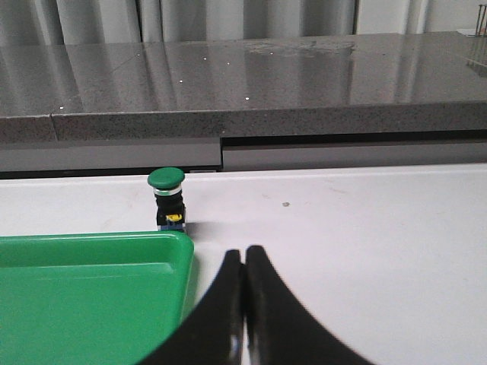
(1) How close are the fingertips to the green tray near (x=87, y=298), distance-wise? Report lengths in centimeters. Number only.
Solution: 28.7
(2) How much farther forward along the gripper's pointing direction is the green button than the fingertips? Report lengths in centimeters. Number only.
Solution: 26.4
(3) Relative to my fingertips, how far to the side is the green button? Report lengths in centimeters. Number only. Positive means right.
Solution: -8.3
